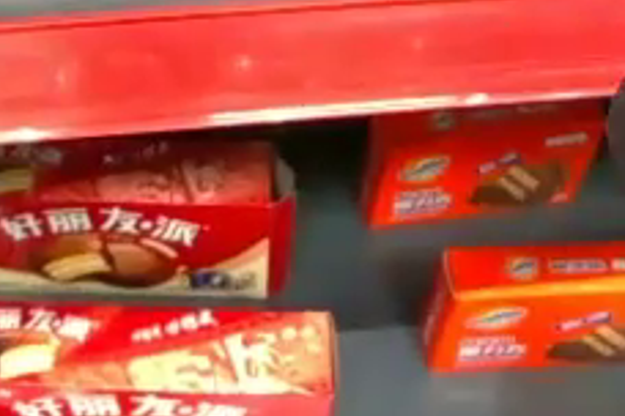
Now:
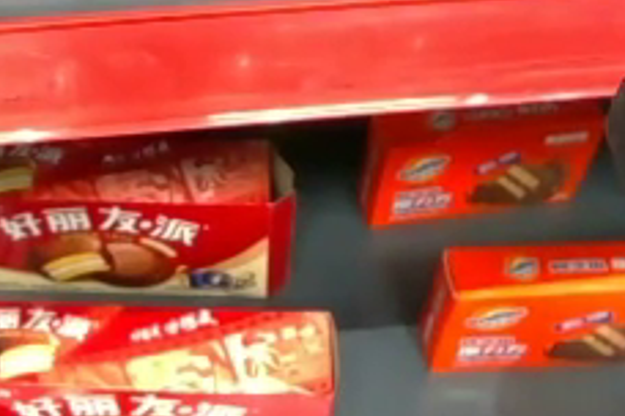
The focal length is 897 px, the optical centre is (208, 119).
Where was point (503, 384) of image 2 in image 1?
[503, 384]
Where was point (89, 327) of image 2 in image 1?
[89, 327]
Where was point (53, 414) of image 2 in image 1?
[54, 414]
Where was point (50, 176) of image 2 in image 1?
[51, 177]
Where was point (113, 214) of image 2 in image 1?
[114, 215]
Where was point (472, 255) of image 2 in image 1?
[473, 256]
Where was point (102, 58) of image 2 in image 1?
[104, 58]
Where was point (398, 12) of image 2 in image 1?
[399, 12]
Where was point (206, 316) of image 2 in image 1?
[207, 316]
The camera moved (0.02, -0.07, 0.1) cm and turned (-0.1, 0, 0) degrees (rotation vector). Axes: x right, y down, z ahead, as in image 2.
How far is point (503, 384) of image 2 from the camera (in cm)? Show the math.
Match in image 1: (503, 384)
Lens distortion: small
Corrected for the turn = (503, 384) rotated by (0.1, 0, 0) degrees = (503, 382)
Disparity in y = 382 - 384 = -2 px, too small to triangulate
Depth by eye ≈ 59.6 cm
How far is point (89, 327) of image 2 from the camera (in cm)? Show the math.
Match in image 1: (89, 327)
Lens distortion: small
Corrected for the turn = (89, 327) rotated by (0.1, 0, 0) degrees = (89, 325)
Disparity in y = 325 - 327 = -2 px, too small to triangulate
Depth by eye ≈ 50.8 cm
